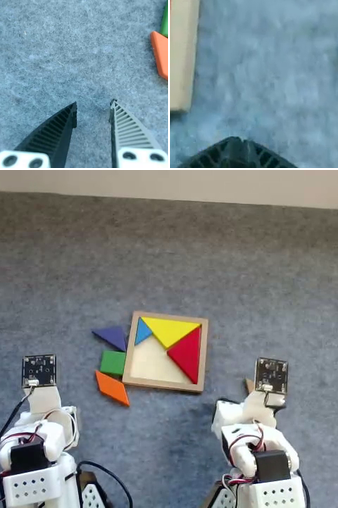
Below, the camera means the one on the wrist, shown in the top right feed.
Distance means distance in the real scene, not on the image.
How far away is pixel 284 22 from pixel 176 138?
6.3cm

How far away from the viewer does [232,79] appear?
5.84 inches

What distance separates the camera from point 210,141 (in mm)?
145

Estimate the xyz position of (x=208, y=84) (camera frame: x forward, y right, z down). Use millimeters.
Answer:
(151, -18, 0)

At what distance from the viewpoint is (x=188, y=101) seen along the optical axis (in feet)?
0.48

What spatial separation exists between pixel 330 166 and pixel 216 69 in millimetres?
58

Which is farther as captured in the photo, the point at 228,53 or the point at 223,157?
the point at 228,53

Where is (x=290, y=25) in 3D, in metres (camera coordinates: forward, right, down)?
(0.147, 0.014, -0.023)

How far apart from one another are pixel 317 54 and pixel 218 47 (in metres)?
0.04

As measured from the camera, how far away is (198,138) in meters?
0.15

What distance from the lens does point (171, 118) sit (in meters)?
0.15

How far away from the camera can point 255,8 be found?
6.01 inches

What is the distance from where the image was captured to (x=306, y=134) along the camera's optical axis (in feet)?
0.45

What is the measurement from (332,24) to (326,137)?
0.142 ft

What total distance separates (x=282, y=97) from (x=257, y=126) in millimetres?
15

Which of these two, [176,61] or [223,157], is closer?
[223,157]

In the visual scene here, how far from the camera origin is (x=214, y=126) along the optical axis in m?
0.15

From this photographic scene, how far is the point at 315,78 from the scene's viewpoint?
14.1 centimetres

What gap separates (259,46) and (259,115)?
28 mm

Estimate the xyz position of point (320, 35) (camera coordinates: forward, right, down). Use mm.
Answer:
(144, 26, -19)
